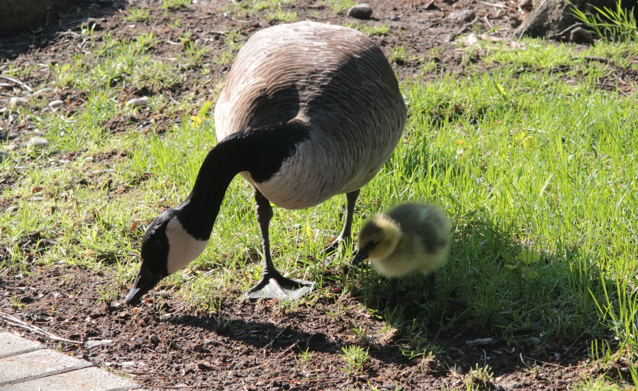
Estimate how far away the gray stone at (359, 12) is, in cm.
1542.2
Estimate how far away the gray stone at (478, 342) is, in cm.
637.5
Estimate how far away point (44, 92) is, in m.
13.609
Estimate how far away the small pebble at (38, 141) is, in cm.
1185.9
